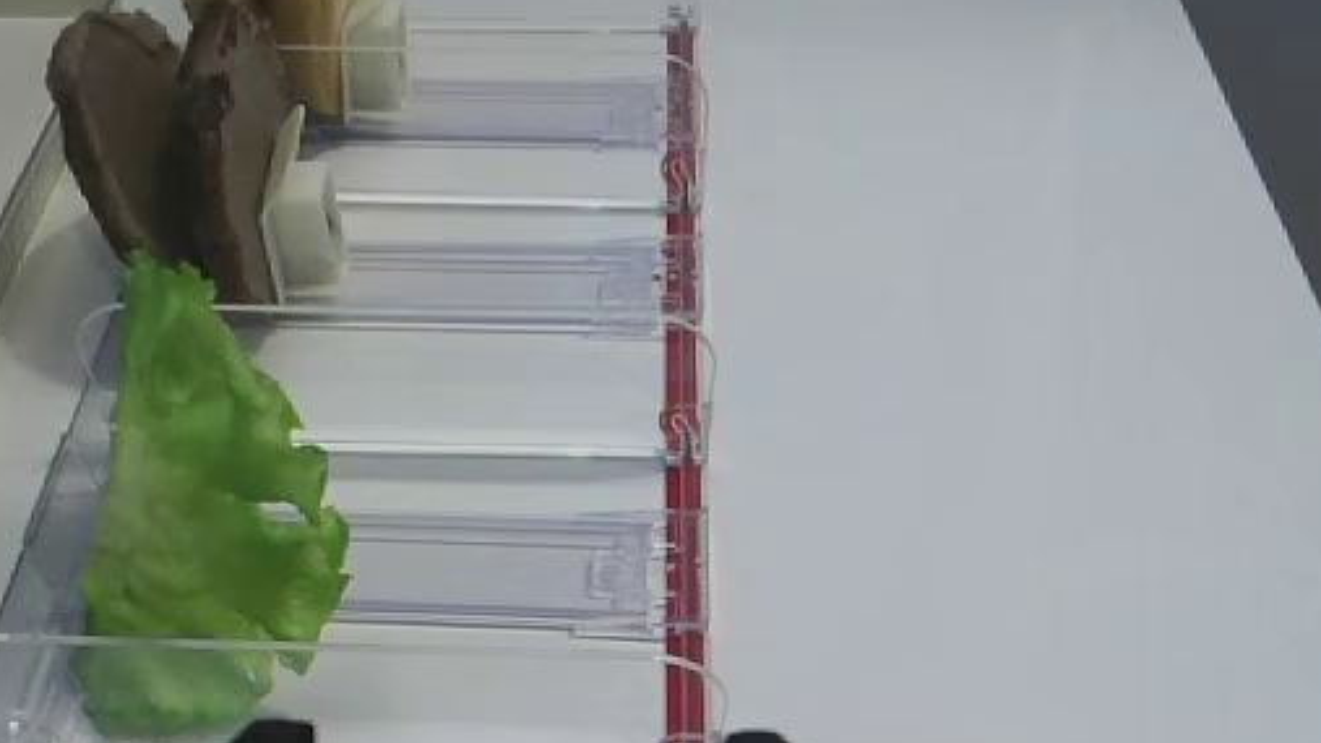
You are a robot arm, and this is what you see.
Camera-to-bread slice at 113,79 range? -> about 36.5cm
